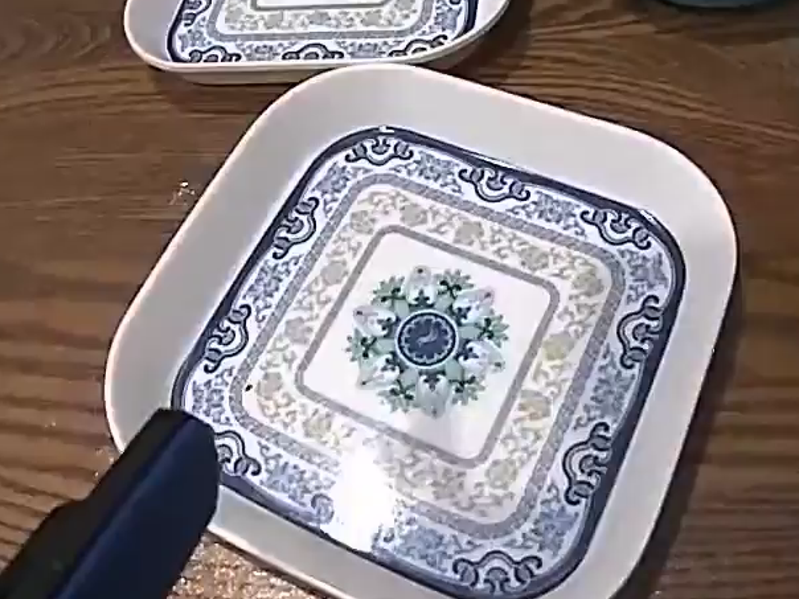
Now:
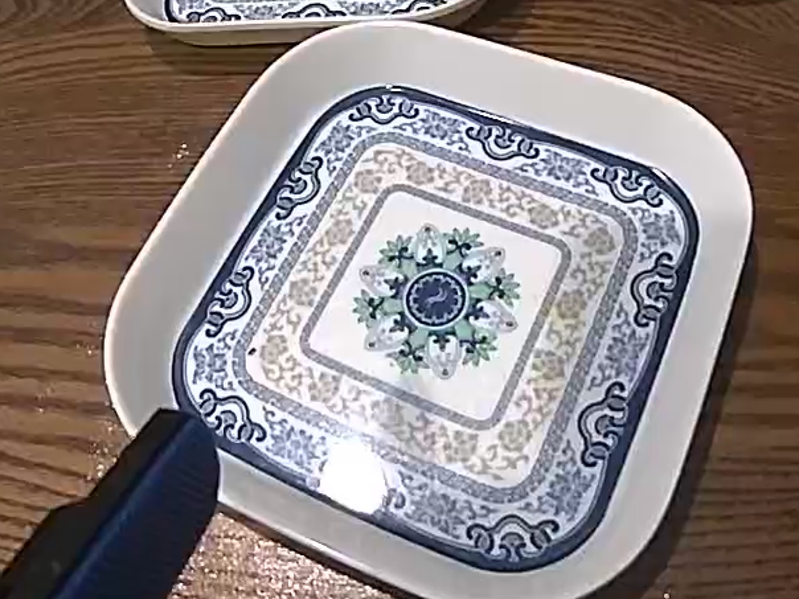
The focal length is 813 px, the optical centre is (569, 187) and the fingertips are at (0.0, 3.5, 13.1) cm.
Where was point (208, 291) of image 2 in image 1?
[206, 328]
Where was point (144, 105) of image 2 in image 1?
[147, 142]
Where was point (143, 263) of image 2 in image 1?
[144, 300]
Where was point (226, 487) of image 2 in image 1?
[221, 518]
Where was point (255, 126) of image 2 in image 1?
[254, 165]
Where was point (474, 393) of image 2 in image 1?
[462, 431]
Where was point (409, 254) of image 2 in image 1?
[401, 295]
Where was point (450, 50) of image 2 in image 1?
[442, 93]
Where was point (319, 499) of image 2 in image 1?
[311, 531]
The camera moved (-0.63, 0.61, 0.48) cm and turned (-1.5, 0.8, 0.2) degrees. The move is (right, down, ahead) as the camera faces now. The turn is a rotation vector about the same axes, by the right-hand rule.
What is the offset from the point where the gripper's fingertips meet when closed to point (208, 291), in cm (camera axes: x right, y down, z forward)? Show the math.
Match in image 1: (206, 328)
Lens distortion: too large to triangulate
Estimated depth: about 20.6 cm
Right of the camera: about -9.9 cm
Down from the camera: about 2.9 cm
From the fingertips = (right, down, depth) - fingertips = (-9.9, 2.9, 20.6) - (0.0, 3.5, 13.1) = (-9.9, -0.6, 7.5) cm
Is that point where the fingertips would close? no
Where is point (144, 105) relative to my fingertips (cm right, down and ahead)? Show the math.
Match in image 1: (147, 142)
Lens distortion: too large to triangulate
Estimated depth: about 24.6 cm
Right of the camera: about -14.3 cm
Down from the camera: about -2.8 cm
From the fingertips = (right, down, depth) - fingertips = (-14.3, -2.8, 24.6) - (0.0, 3.5, 13.1) = (-14.3, -6.3, 11.5) cm
Is that point where the fingertips would close? no
